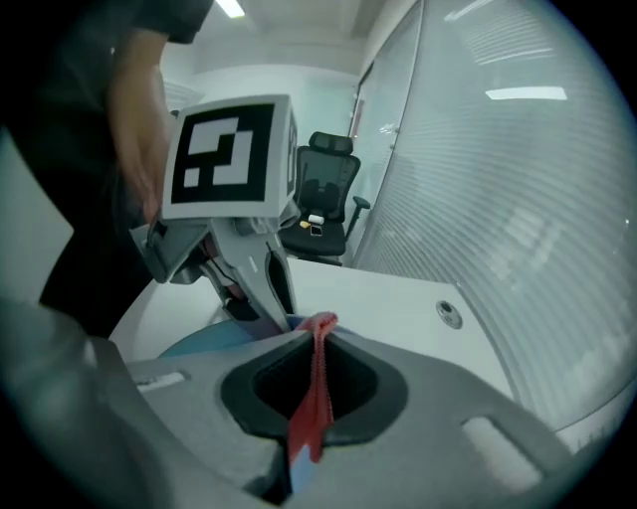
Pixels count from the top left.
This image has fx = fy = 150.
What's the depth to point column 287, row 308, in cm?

15 centimeters

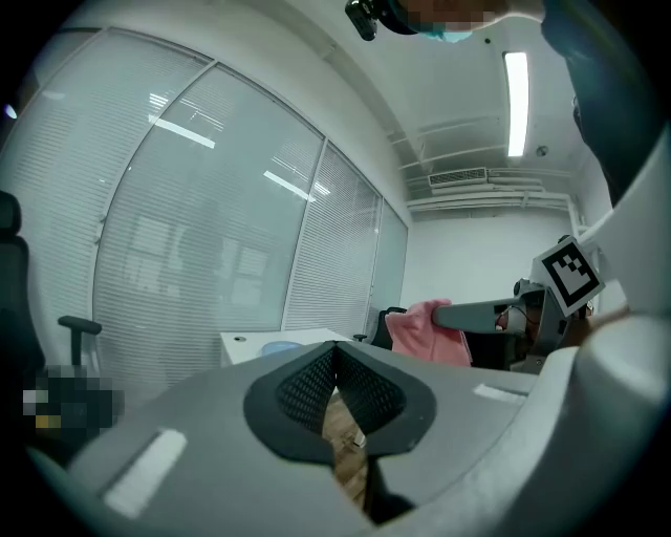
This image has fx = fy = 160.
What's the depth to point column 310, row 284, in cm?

118 centimeters

